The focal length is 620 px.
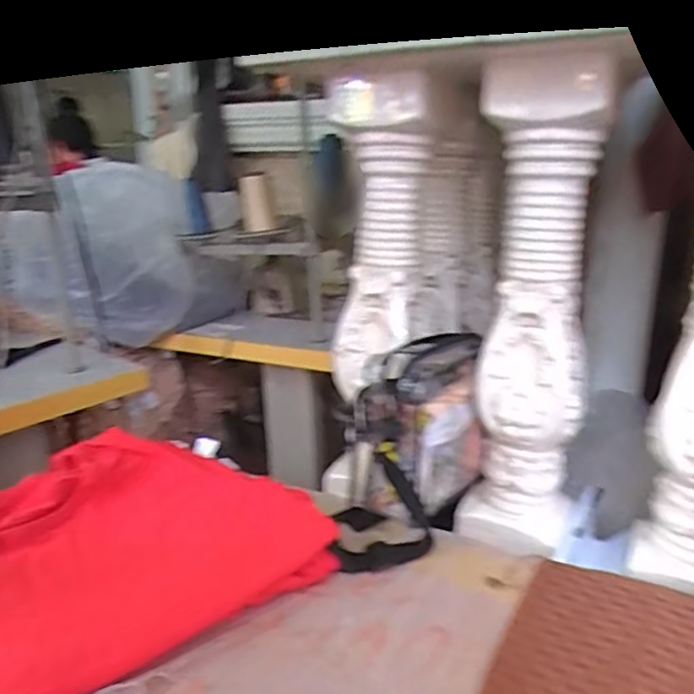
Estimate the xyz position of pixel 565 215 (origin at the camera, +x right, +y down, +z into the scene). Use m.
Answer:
(0.244, -0.147, 0.689)

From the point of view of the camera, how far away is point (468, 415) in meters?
0.76

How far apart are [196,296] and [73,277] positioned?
9.31 inches

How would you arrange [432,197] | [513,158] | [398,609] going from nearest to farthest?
[398,609] < [513,158] < [432,197]

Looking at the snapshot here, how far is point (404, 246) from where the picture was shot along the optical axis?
0.82 meters

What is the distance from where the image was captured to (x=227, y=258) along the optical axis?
1.17 meters

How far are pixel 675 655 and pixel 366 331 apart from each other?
0.48 m

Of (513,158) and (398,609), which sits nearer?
(398,609)

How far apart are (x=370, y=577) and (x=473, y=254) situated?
1.952 feet

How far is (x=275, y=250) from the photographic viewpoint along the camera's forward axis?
1.09 m

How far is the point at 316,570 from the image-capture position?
63.5 cm

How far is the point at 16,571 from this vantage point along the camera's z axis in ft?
2.04

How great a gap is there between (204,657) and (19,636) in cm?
15.4

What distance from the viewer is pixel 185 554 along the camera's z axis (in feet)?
2.03

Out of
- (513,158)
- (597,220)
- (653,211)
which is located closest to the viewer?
(513,158)

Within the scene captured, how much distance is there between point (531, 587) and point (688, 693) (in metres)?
0.15

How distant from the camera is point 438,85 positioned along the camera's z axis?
0.72m

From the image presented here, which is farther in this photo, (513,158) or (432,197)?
(432,197)

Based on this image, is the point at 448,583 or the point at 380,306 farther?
the point at 380,306

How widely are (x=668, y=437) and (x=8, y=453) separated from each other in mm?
1227

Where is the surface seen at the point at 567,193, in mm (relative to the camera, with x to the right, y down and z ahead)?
(244, -170, 683)

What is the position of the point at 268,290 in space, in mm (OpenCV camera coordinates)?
(-170, -124, 1339)

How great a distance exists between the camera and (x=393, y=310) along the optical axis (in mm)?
802
